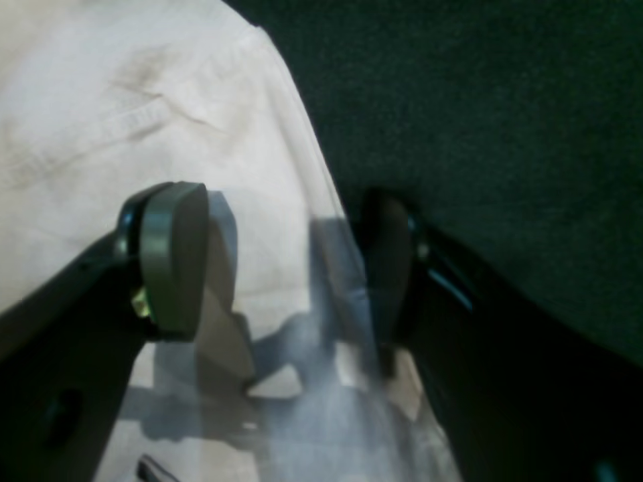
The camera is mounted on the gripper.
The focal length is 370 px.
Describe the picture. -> A gripper's two dark fingers are over the edge of a white cloth, with shadows falling on the cloth and a dark surface beside it.
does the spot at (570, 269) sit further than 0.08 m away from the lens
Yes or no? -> Yes.
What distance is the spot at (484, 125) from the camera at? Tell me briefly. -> Around 0.117 m.
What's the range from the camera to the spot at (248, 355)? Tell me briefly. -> 0.114 m from the camera.
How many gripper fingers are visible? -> Two gripper fingers are visible.
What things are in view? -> A white cloth, a dark surface and the gripper's two dark fingers are in view.
